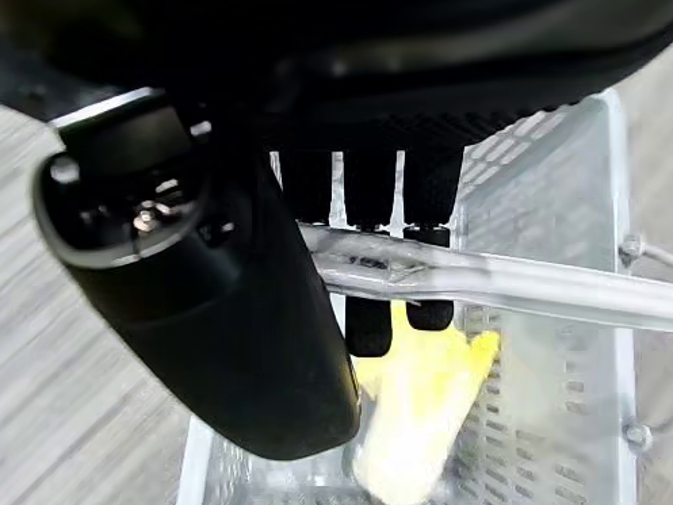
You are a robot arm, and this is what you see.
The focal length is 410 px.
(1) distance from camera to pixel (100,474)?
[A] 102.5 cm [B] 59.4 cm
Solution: [B]
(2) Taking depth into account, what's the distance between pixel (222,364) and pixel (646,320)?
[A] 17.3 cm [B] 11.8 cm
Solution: [B]
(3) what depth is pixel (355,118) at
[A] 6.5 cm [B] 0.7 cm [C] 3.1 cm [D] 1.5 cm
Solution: [A]
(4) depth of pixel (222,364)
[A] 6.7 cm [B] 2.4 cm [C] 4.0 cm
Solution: [A]
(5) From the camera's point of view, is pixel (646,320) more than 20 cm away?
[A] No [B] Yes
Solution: [A]
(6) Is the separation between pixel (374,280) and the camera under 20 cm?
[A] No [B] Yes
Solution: [B]
